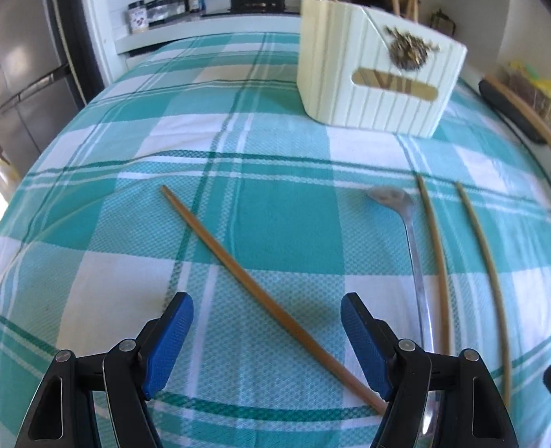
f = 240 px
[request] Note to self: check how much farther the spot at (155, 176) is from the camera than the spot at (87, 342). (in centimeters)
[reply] 7.6
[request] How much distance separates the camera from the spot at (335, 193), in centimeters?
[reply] 17.0
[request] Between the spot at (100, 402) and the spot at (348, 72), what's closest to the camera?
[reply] spot at (100, 402)
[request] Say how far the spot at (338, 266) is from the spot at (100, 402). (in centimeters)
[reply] 16.1
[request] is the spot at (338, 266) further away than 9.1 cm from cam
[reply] yep
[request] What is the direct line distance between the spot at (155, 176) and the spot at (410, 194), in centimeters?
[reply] 20.4
